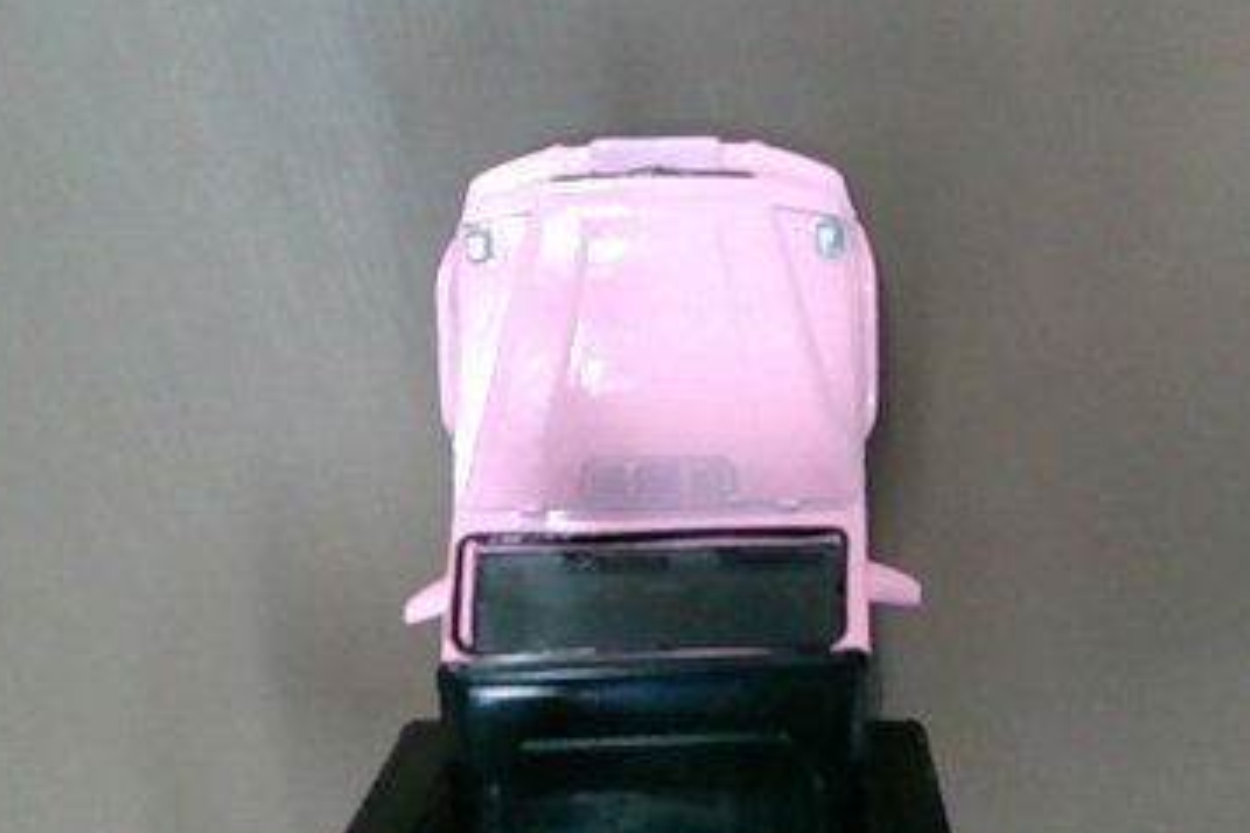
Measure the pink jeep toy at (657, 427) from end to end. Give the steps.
Actual span: about 5.5 cm
Edge pixels: (650, 142), (664, 653)
Span in pixels = sqrt((664 - 650)^2 + (653 - 142)^2) = 511 px
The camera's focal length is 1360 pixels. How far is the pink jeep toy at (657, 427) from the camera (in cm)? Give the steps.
Distance from the camera = focal length * actual span / span in pixels = 1360 * 5.5 / 511 = 14.6 cm
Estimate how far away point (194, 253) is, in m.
0.171
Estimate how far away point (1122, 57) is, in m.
0.176
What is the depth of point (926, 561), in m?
0.182
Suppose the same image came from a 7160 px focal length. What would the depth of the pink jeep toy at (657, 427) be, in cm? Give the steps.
Distance from the camera = focal length * actual span / span in pixels = 7160 * 5.5 / 511 = 77.1 cm
